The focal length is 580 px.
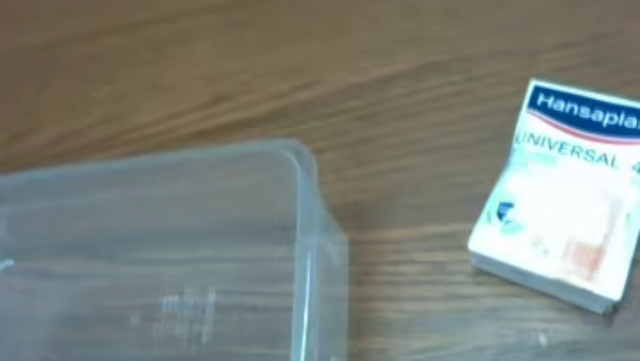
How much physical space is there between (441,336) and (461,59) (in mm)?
187

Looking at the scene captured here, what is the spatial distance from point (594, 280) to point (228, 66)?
0.31m

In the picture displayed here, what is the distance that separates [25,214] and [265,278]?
16.0cm

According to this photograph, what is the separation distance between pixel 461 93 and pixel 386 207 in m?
0.09

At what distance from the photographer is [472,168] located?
35.7cm

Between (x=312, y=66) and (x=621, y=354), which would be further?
(x=312, y=66)

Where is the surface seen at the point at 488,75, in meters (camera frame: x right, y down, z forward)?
(0.111, -0.069, 0.380)

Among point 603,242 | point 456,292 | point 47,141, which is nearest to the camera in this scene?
point 603,242

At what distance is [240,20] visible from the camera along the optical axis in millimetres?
475

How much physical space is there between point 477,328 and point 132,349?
22.5 cm

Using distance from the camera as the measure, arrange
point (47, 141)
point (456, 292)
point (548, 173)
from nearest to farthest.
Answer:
1. point (548, 173)
2. point (456, 292)
3. point (47, 141)

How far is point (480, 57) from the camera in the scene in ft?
1.27

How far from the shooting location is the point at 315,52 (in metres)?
0.44

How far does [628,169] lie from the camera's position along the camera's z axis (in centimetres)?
28.5

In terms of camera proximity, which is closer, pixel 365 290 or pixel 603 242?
pixel 603 242

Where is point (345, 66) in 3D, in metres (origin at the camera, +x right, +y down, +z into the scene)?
(0.019, -0.082, 0.422)

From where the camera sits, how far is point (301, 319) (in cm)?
24.9

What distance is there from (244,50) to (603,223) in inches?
11.67

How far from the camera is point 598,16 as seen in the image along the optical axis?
37.1 centimetres

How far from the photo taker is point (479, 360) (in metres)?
0.31

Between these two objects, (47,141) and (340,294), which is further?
(47,141)

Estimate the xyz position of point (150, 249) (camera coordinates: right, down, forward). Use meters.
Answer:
(-0.119, 0.049, 0.410)

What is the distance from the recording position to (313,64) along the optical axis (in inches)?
17.02
